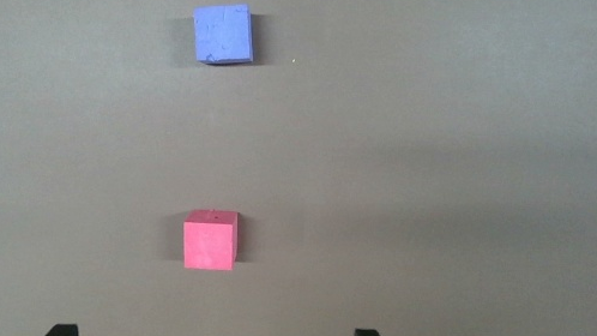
The block at pixel (222, 27) is roughly 6.2 centimetres across.
